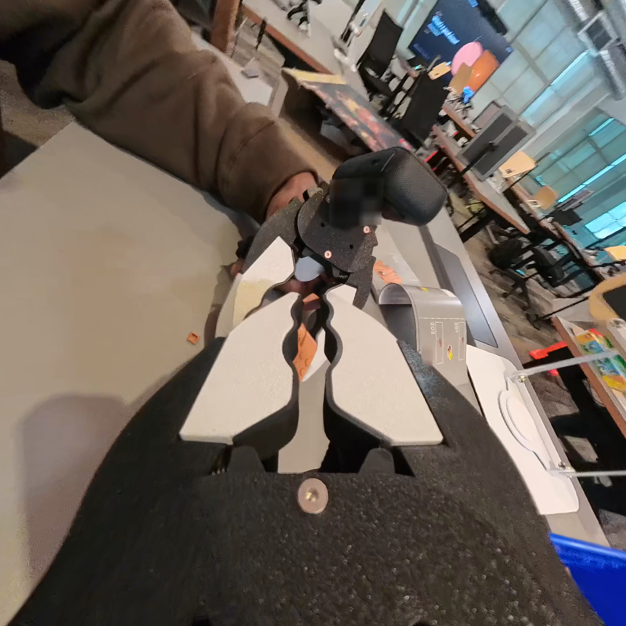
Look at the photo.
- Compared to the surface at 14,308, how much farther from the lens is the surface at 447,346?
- approx. 7.5in
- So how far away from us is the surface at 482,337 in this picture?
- approx. 19.3in
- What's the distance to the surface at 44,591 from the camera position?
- approx. 1.6in
